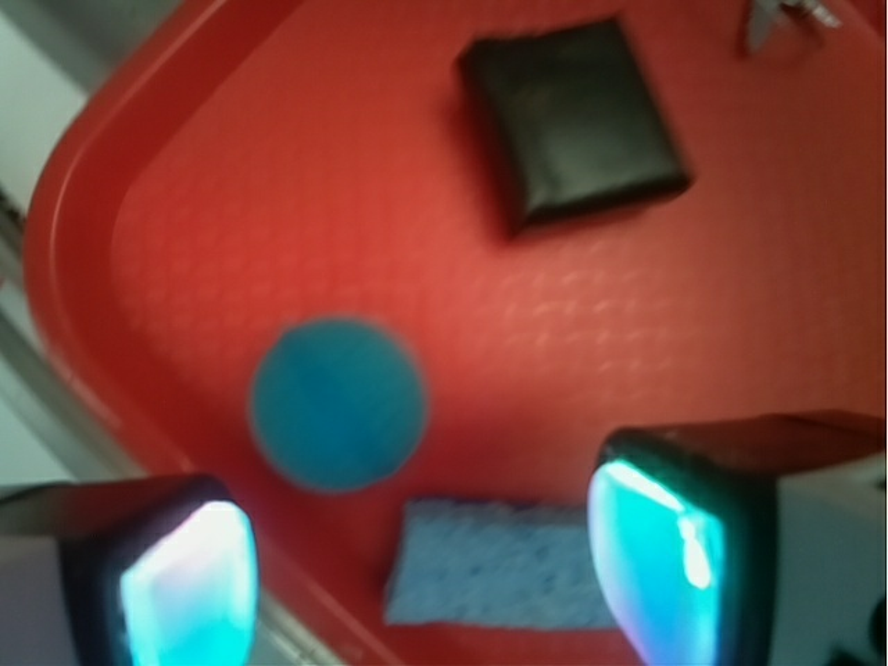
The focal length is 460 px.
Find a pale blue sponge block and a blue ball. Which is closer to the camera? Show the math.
Pale blue sponge block: pixel (489, 565), depth ≈ 10.1 cm
Blue ball: pixel (337, 401), depth ≈ 12.1 cm
Compare the depths: 10.1 < 12.1
Closer to the camera: pale blue sponge block
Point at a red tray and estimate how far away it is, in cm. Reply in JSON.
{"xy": [275, 169], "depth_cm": 12.7}
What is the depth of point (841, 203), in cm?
12.2
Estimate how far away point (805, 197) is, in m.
0.123
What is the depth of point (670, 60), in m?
0.126
